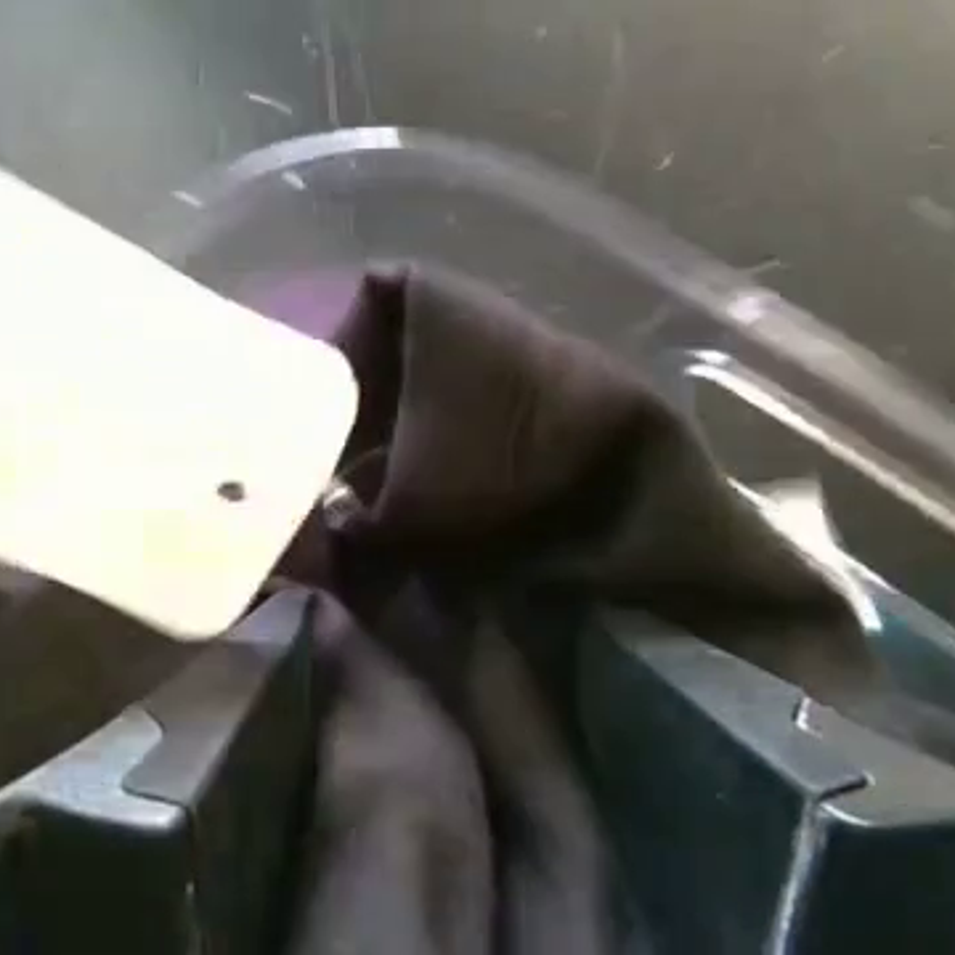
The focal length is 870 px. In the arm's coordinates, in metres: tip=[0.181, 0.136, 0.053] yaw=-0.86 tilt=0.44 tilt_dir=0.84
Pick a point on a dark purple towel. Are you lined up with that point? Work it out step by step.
Dark purple towel: at (529, 454)
Where the gripper would land: (448, 626)
Gap right in the picture ≈ 0.010 m
Gap up in the picture ≈ 0.022 m
Picture right, in the arm's axes = (cos(yaw), sin(yaw)) = (cos(-0.86), sin(-0.86)) = (0.652, -0.758)
Picture up, in the arm's axes = (-sin(yaw), cos(yaw)) = (0.758, 0.652)
Move = gap right * picture right + gap up * picture up = 0.010 * (0.652, -0.758) + 0.022 * (0.758, 0.652) = (0.023, 0.007) m
New position = tip + move = (0.181, 0.136) + (0.023, 0.007) = (0.204, 0.143) m
Length of the move = sqrt(0.023^2 + 0.007^2) = 0.024 m
Lined up (within 0.02 m)? 0.024 >= 0.02, so no
